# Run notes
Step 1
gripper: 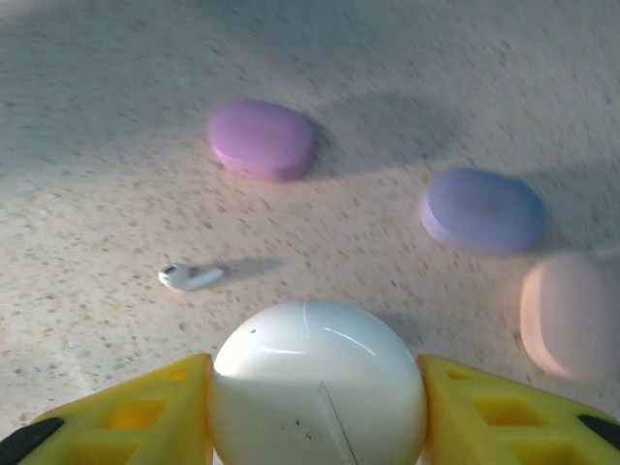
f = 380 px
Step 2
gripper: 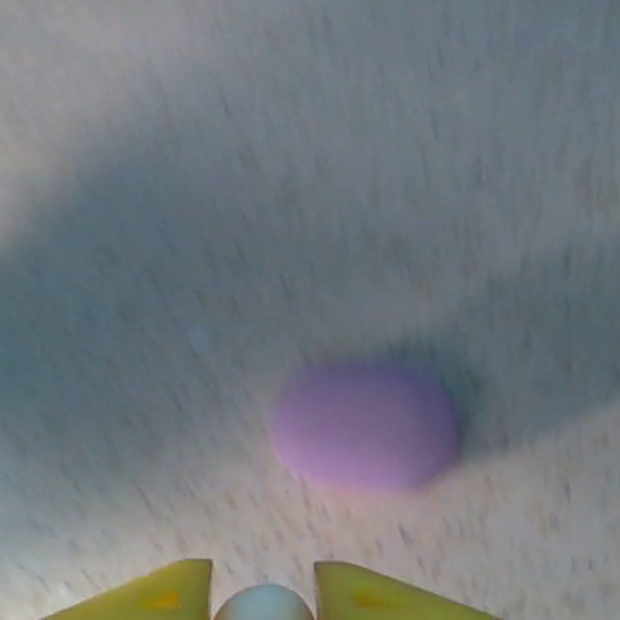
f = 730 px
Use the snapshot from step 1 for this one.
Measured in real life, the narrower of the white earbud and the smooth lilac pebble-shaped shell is the white earbud.
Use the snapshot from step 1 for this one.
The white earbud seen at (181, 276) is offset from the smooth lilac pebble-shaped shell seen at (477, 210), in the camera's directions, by 0.151 m left, 0.034 m down and 0.011 m forward.
